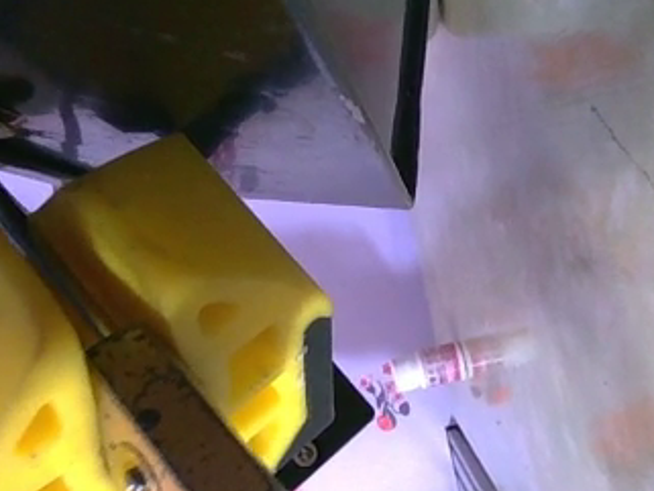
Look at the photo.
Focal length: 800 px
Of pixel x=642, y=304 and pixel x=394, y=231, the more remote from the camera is pixel x=394, y=231.
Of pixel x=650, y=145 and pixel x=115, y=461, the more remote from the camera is pixel x=650, y=145.
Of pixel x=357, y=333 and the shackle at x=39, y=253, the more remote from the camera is pixel x=357, y=333.
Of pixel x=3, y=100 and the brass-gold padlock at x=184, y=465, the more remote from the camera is pixel x=3, y=100.
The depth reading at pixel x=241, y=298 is 96 mm.
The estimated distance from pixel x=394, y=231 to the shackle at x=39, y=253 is 736 mm.
